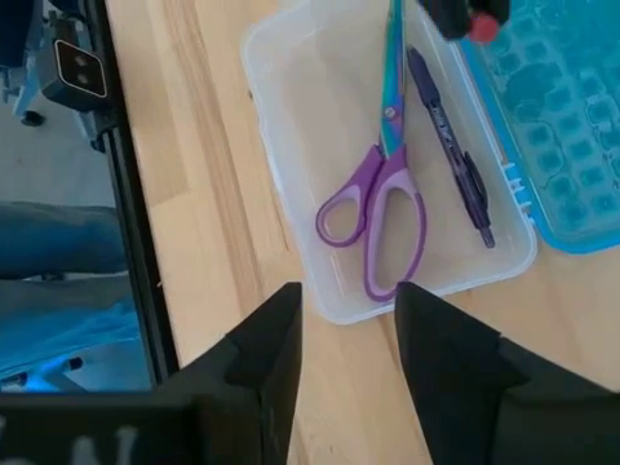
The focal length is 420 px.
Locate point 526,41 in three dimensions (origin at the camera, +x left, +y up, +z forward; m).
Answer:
(-0.134, 0.118, 0.258)

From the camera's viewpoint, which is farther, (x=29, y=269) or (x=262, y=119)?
(x=29, y=269)

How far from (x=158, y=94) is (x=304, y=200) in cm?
17.2

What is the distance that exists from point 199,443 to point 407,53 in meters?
0.291

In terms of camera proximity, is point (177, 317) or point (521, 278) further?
point (177, 317)

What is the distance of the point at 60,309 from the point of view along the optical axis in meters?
0.821

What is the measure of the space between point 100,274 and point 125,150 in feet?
2.688

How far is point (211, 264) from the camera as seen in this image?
1.086 ft

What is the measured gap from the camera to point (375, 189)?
0.922 feet

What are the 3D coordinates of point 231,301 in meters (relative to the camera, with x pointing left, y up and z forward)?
(0.060, -0.053, 0.321)

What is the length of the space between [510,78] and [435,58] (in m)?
0.049

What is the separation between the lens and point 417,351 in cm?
9.0

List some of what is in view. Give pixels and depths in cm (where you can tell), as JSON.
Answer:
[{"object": "clear box", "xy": [291, 155]}, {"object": "purple pen", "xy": [451, 144], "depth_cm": 26.1}]

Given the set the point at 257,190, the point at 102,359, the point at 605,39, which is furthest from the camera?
the point at 102,359

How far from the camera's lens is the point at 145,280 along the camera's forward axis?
0.348 metres

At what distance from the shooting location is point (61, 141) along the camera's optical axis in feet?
4.889

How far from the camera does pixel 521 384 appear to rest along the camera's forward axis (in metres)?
0.060

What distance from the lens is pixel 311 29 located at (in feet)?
1.042
